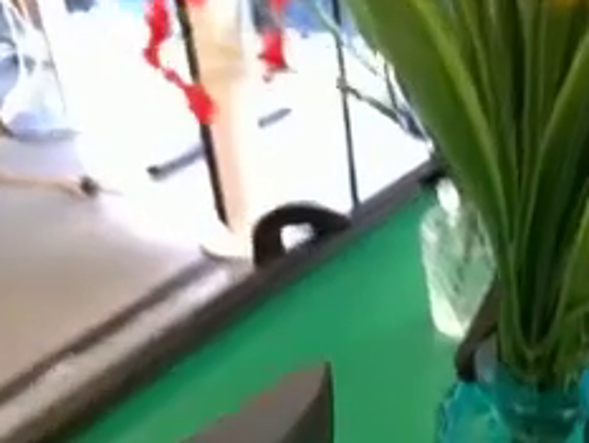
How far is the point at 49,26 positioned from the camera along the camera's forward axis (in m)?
3.999

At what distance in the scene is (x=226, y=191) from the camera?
98.94 inches

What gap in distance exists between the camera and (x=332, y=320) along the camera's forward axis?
60.7cm

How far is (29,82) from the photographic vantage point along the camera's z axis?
4289mm

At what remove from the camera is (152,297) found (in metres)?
2.414

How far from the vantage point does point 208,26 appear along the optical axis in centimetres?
233.2

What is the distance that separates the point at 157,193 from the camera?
121.54 inches

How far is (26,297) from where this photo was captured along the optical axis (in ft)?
8.171

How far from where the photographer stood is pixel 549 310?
16.2cm

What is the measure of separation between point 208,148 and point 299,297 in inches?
73.11

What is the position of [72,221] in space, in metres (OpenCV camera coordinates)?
(-0.751, 0.006, 2.950)

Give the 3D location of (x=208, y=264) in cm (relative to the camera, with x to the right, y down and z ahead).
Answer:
(-25.2, 13.5, 255.9)

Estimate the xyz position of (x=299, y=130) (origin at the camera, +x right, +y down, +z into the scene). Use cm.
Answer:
(3.5, -37.8, 350.8)

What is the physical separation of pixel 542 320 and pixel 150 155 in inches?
129.84
